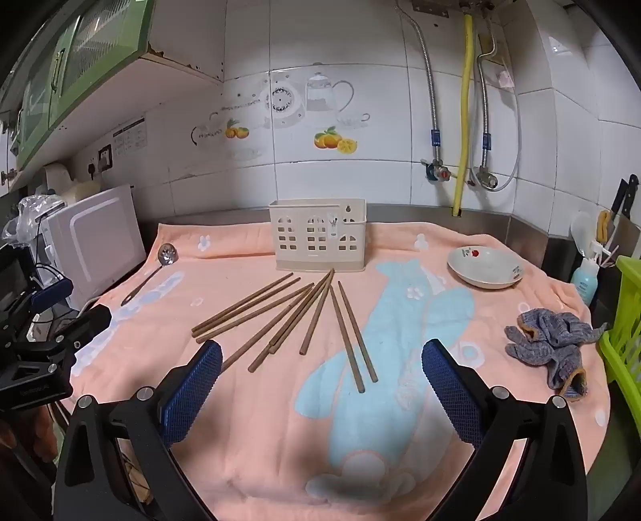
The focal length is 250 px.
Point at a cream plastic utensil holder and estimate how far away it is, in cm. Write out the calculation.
Location: (317, 234)
Edge pixels: (272, 235), (365, 235)
Span in pixels = 365 − 272 = 93 px
True span ≈ 18.9 cm
Depth = focal length × true span ÷ span in pixels = 250 × 18.9 ÷ 93 = 50.8 cm
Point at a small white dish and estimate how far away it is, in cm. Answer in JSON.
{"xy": [488, 268], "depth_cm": 46.8}
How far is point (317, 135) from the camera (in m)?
0.514
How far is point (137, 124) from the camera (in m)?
0.499
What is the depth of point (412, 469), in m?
0.161
